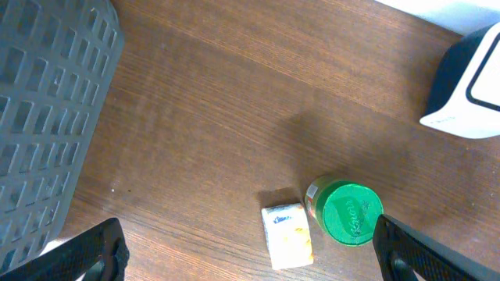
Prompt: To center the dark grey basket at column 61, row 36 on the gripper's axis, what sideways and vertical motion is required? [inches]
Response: Move 6.4 in to the left and 2.3 in up.

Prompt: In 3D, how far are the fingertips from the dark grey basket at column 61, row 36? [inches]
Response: 9.4 in away.

